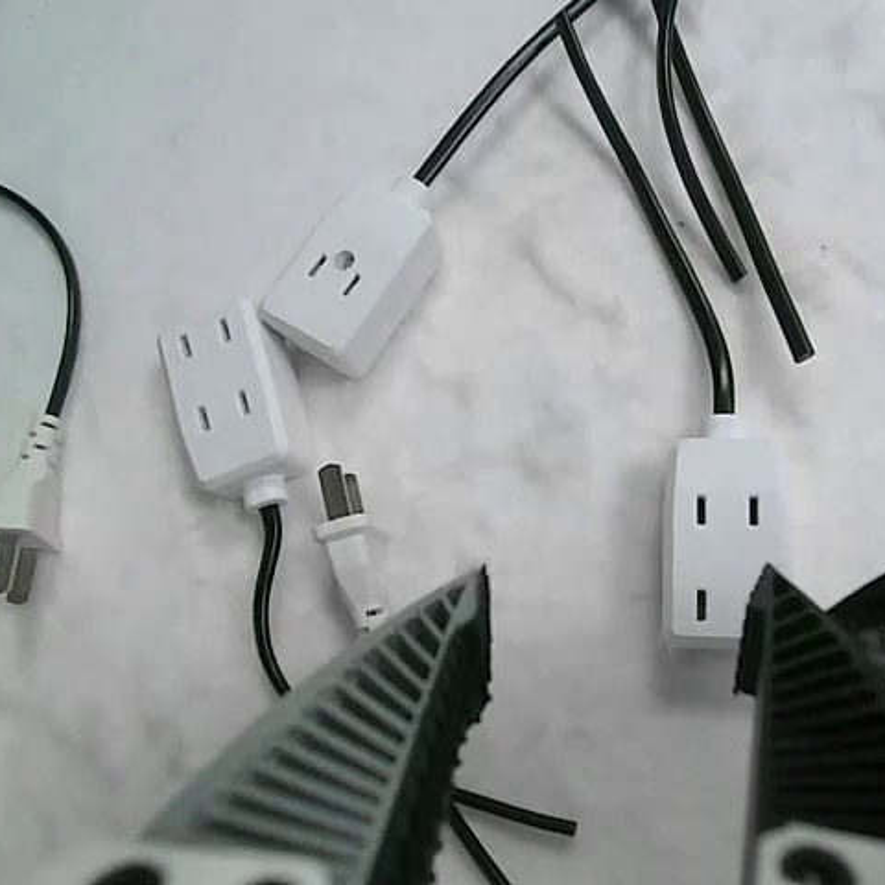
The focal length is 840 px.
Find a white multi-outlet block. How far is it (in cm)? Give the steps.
Pixel: (229, 369)
Edge pixels: (212, 312), (265, 504)
Span in pixels = sqrt((265 - 212)^2 + (504 - 312)^2) = 199 px
Physical span ≈ 4.8 cm
Depth = focal length * physical span / span in pixels = 840 * 4.8 / 199 = 20.3 cm
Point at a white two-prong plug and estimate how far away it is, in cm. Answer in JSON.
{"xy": [19, 526], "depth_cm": 20.2}
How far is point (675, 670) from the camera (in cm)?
18.8
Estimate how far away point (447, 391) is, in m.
0.21
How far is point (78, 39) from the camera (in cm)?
24.8
